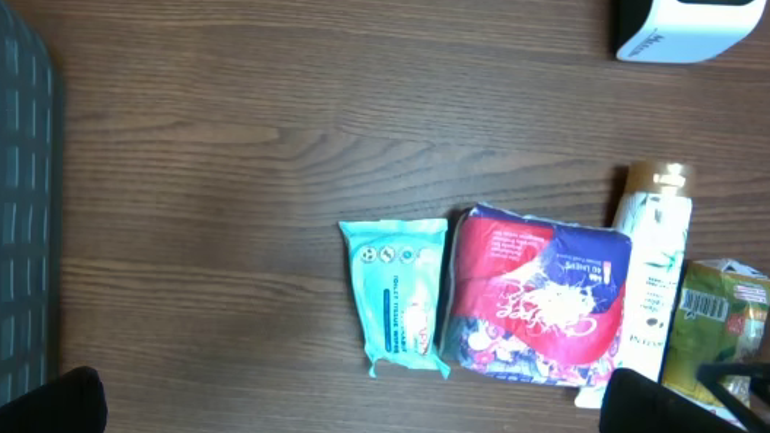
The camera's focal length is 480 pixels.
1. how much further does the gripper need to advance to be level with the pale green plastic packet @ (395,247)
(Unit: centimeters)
26.4 centimeters
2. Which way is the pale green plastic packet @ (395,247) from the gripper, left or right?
Right
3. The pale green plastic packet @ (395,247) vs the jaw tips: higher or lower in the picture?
Higher
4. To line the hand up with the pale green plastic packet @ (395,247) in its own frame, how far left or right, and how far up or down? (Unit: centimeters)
Right 4.1 centimeters and down 10.9 centimeters
